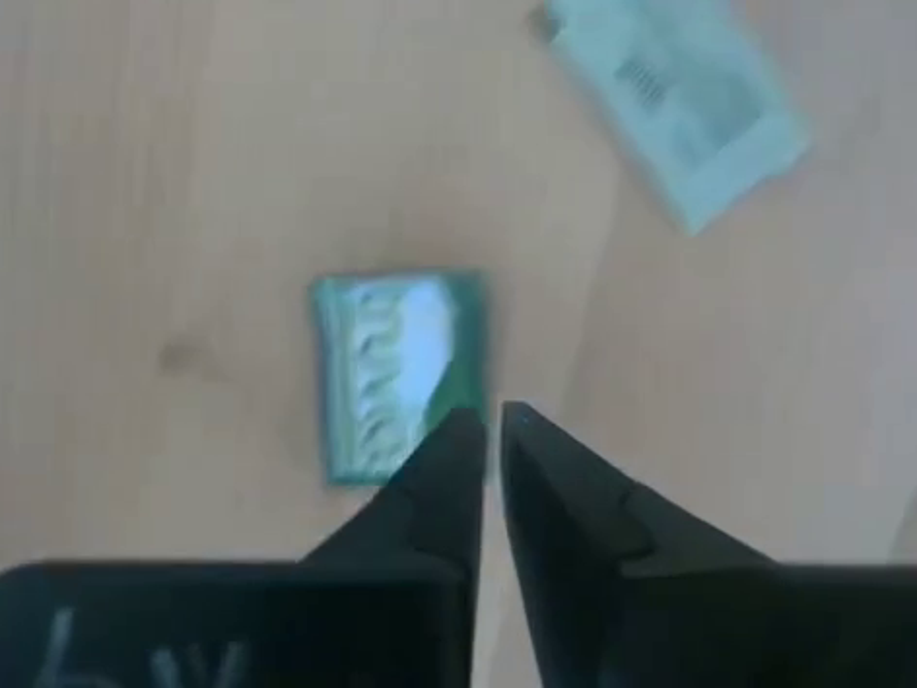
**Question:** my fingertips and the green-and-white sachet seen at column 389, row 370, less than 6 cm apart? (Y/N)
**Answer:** Y

